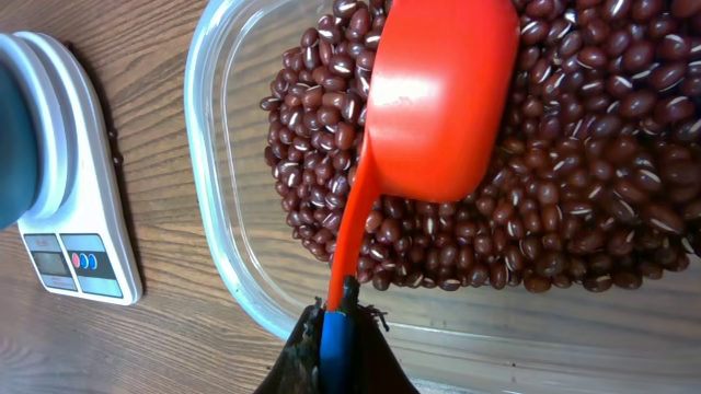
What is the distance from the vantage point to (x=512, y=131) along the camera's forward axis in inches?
4.06

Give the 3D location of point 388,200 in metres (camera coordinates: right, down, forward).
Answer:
(0.013, 0.002, 0.114)

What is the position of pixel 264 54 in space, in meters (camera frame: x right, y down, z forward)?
(-0.045, -0.076, 0.192)

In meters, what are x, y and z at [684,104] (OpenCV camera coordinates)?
(0.082, -0.022, 0.086)

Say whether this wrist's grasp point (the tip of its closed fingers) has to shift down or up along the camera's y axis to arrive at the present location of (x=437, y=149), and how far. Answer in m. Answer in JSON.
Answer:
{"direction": "up", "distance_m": 0.047}

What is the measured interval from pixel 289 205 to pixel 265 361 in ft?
0.473

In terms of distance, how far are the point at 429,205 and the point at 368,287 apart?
0.276 ft

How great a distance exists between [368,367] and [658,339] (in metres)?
0.129

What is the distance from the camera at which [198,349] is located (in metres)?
0.264

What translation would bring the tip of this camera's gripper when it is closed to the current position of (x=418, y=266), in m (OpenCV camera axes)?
(0.024, -0.011, 0.026)

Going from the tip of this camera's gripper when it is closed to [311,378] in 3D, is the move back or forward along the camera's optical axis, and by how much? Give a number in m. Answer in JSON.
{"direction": "back", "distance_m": 0.036}

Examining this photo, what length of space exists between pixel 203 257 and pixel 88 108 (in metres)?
0.138

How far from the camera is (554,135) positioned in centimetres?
9.7

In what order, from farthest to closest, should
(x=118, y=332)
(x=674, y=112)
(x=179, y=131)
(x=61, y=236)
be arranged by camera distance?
1. (x=118, y=332)
2. (x=61, y=236)
3. (x=179, y=131)
4. (x=674, y=112)

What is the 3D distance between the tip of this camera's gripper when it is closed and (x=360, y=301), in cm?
9.5

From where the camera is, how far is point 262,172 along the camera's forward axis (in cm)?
20.6

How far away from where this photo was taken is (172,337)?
0.914 ft

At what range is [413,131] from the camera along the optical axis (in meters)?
0.093

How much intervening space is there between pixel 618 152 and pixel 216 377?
0.277m

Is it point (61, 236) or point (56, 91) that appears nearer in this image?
point (56, 91)

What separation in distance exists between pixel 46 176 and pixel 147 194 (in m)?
0.068

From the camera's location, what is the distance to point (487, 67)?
8.8 centimetres

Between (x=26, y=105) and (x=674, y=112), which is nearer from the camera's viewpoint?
(x=674, y=112)

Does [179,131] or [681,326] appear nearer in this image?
[681,326]

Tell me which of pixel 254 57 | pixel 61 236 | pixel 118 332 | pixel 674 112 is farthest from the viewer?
pixel 118 332

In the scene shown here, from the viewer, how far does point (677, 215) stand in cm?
8.9

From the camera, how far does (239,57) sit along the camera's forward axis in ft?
0.659
